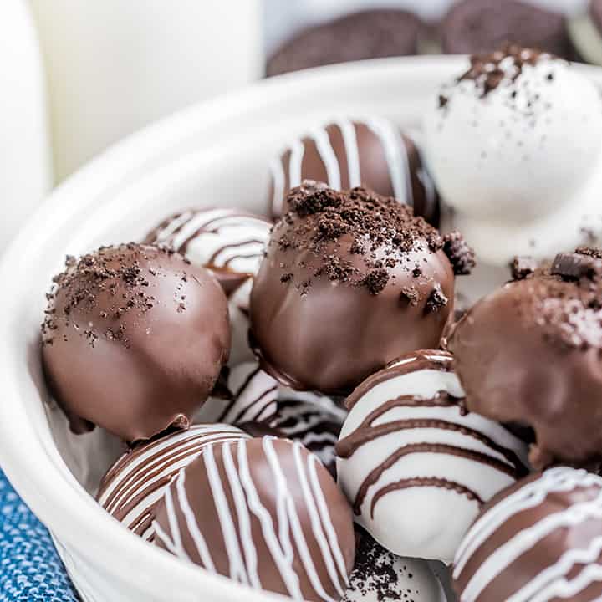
### From this vantage point, how far off is the chocolate truffle at x=569, y=355?
0.224 metres

### Depth estimate for the oreo cookie at x=351, y=41, please.
0.438 metres

### Along the optical axis, what's the offset from the truffle with white drizzle at x=562, y=544 to the white chocolate truffle at x=527, y=155?
0.053 metres

### Quick one: depth of the spot at pixel x=254, y=375?
0.270 metres

### The spot at pixel x=515, y=176 — depth?
0.278 metres

